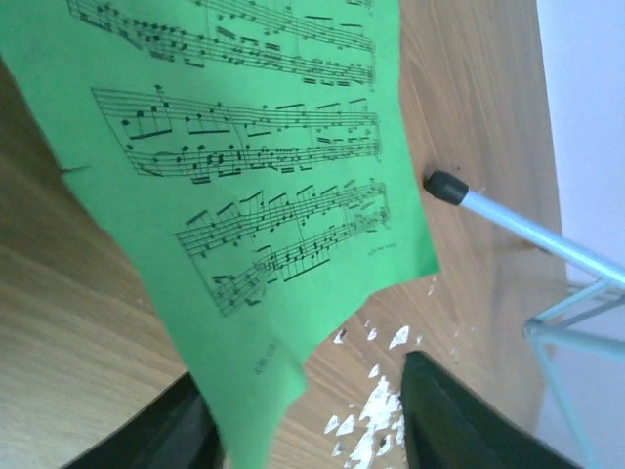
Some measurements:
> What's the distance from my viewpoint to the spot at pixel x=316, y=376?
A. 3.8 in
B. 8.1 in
B. 8.1 in
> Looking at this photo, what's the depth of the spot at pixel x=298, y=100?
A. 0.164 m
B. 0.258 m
A. 0.164 m
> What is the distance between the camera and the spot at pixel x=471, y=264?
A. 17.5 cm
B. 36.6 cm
B. 36.6 cm
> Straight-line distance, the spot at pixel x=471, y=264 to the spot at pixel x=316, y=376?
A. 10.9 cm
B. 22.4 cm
B. 22.4 cm
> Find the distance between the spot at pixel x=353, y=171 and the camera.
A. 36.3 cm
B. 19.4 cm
B. 19.4 cm
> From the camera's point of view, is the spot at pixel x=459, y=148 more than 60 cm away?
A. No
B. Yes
A. No
